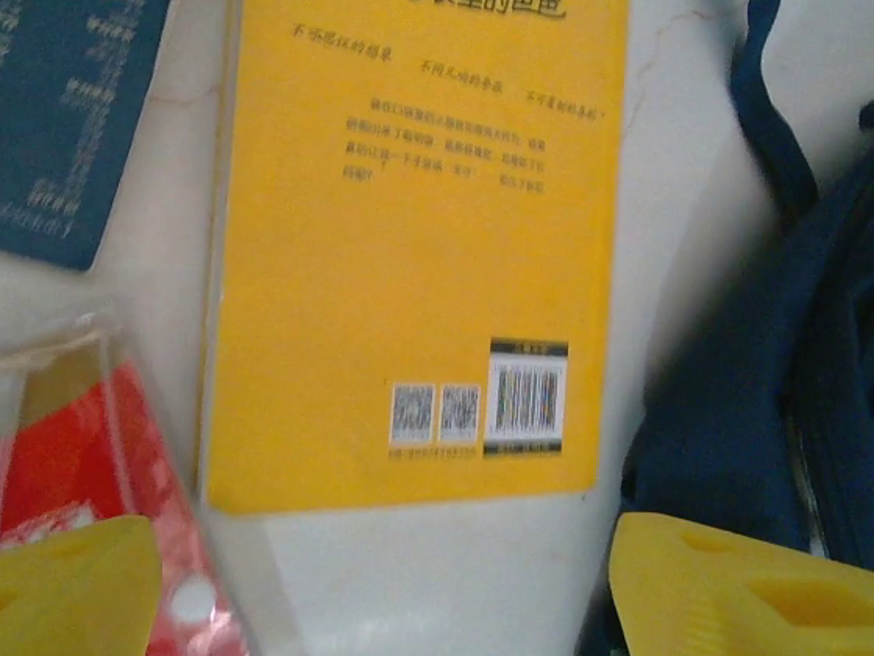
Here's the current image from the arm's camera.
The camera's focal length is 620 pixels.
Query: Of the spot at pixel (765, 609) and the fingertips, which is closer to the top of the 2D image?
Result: the fingertips
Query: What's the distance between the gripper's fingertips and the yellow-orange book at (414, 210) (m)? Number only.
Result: 0.115
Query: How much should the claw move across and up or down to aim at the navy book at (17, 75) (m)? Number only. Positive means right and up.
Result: [-0.089, 0.059]
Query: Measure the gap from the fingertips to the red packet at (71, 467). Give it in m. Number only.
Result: 0.104
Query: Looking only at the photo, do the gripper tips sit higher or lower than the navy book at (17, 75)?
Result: lower
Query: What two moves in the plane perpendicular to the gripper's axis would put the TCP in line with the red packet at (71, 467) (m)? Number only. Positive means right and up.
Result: [-0.082, -0.034]
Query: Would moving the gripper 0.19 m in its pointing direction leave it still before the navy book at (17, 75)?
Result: no
